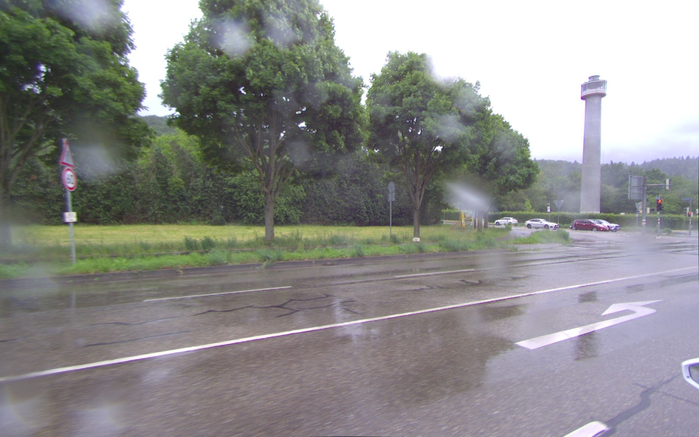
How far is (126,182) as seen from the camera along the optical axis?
40.1 meters

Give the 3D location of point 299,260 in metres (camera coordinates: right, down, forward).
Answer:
(-1.73, 1.25, 11.89)

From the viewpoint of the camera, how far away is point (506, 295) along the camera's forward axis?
7.16 meters

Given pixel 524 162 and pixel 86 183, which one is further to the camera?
pixel 86 183

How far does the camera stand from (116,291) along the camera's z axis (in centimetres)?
970

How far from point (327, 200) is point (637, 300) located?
43866 mm

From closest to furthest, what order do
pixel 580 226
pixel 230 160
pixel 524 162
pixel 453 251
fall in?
1. pixel 453 251
2. pixel 230 160
3. pixel 524 162
4. pixel 580 226

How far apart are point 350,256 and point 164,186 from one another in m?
37.3

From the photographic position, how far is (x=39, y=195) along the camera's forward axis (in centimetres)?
3774

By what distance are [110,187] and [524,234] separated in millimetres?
41159

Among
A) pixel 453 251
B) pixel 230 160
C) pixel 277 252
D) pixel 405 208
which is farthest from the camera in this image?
pixel 405 208

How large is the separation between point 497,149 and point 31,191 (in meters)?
44.7

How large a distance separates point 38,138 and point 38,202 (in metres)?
27.3

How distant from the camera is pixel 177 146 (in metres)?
45.1

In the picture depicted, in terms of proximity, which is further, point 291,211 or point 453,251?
point 291,211

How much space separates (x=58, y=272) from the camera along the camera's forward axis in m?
8.84

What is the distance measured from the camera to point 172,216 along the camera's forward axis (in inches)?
1624

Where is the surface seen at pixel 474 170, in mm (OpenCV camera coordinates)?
(9006, -3586, 26338)

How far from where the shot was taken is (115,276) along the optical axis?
9230mm

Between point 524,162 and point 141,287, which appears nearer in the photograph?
point 141,287

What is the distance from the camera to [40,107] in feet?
43.0

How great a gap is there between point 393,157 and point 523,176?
66.9ft

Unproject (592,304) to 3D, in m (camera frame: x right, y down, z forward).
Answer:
(4.26, 1.42, 6.35)
